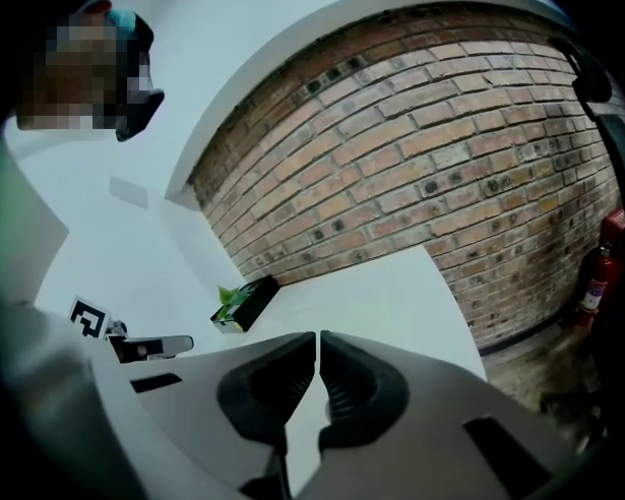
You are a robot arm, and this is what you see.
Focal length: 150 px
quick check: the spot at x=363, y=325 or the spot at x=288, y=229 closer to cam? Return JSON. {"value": "spot at x=363, y=325"}
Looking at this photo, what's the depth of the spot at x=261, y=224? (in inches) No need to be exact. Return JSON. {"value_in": 24}
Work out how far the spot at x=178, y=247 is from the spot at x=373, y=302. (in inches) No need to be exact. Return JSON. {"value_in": 32}
